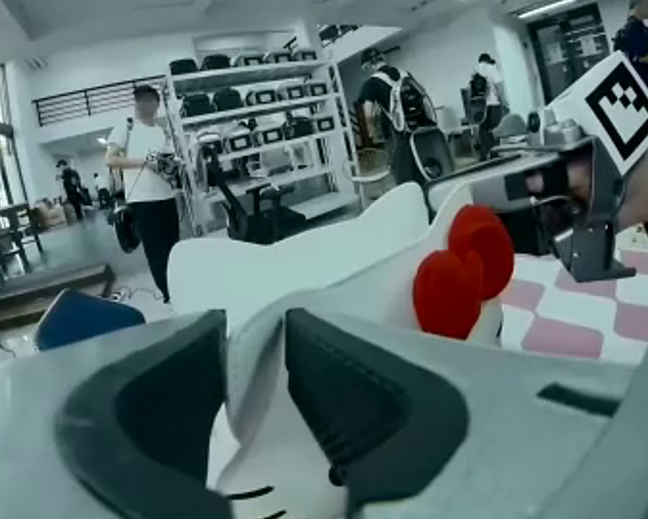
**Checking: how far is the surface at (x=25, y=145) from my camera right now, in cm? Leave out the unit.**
370.6

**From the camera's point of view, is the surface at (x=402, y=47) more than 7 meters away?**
no

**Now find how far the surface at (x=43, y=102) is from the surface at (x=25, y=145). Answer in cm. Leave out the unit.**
100.1

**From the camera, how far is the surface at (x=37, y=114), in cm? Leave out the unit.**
362.7

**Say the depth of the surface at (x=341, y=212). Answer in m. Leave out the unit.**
3.770

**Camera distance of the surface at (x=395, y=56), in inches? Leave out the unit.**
205.4

